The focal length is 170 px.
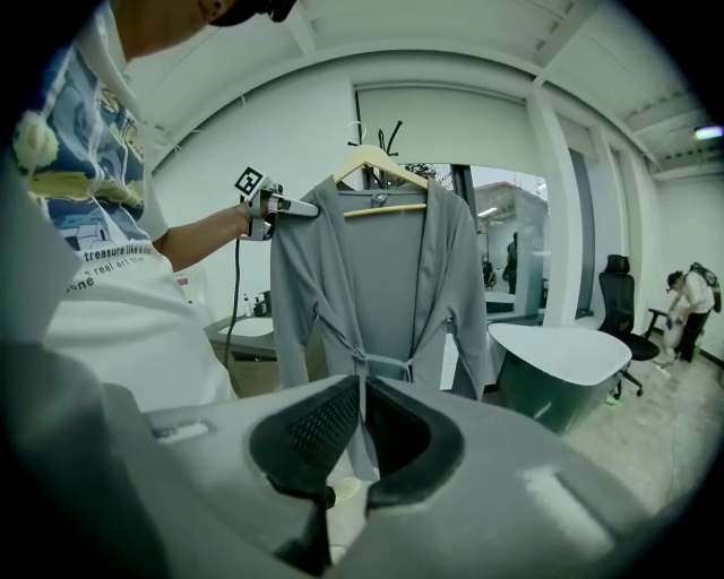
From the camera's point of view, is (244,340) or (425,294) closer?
(425,294)

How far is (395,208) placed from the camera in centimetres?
33.9

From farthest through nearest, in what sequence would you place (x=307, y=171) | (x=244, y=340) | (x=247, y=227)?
(x=307, y=171), (x=244, y=340), (x=247, y=227)

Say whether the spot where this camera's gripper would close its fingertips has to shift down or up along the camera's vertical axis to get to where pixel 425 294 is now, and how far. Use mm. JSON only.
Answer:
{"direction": "up", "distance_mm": 41}

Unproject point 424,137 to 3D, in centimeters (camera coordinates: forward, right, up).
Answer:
(95.4, 44.2, 109.7)

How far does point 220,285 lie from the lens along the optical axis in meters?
1.201

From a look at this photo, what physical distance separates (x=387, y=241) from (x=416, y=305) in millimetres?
150

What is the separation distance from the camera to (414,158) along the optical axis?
1002mm

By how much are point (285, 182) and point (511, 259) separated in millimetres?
1867

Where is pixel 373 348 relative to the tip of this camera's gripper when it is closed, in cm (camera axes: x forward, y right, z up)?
(26.5, 3.0, -8.1)

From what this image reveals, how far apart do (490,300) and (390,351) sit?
4.611 ft

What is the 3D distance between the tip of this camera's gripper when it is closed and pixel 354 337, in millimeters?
249

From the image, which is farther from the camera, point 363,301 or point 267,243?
point 267,243

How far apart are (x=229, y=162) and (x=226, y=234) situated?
56.38 inches

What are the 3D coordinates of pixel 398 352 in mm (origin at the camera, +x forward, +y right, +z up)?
(370, 80, -143)

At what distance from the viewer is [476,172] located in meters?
1.032

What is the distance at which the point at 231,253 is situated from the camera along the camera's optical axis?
113.5 centimetres

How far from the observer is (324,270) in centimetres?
34.6

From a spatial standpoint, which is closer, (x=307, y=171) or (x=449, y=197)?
(x=449, y=197)

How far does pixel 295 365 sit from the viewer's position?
0.378m

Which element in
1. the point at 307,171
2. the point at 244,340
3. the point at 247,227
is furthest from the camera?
the point at 307,171

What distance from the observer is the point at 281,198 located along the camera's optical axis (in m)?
0.304

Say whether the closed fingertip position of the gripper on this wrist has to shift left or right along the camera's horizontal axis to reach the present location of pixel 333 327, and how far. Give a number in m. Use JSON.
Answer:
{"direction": "left", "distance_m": 0.055}

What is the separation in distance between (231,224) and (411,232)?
1.300ft

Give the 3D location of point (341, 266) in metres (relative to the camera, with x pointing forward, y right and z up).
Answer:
(0.342, -0.045, 0.046)

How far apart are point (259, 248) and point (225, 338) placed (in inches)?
25.18

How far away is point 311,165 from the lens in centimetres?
95.2
